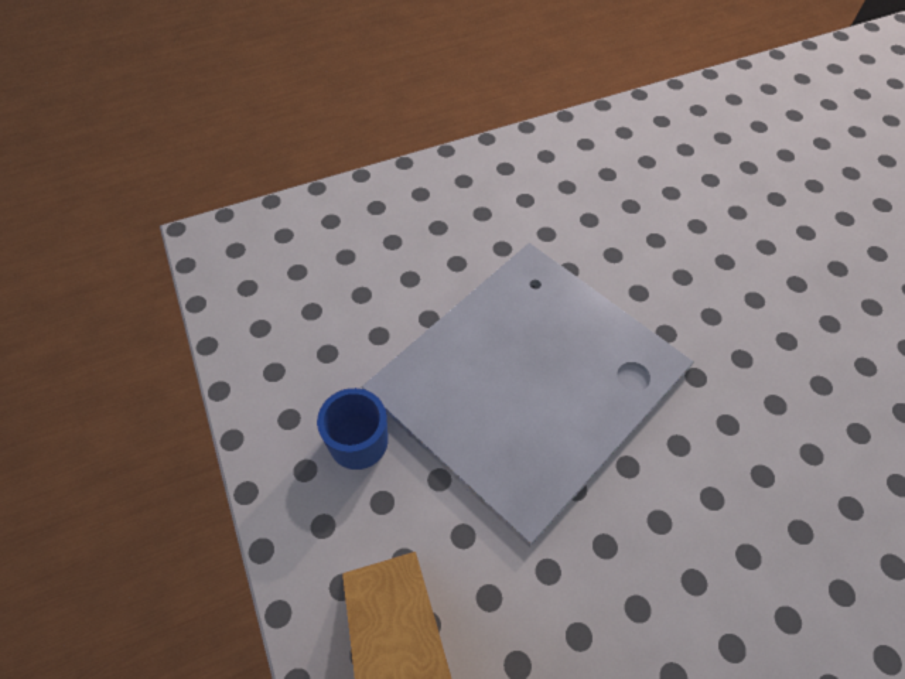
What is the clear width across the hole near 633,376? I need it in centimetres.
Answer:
~2 centimeters
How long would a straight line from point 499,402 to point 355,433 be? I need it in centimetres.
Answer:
~10 centimeters
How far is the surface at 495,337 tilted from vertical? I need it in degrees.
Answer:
~90°
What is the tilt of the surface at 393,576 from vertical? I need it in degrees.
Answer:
~51°
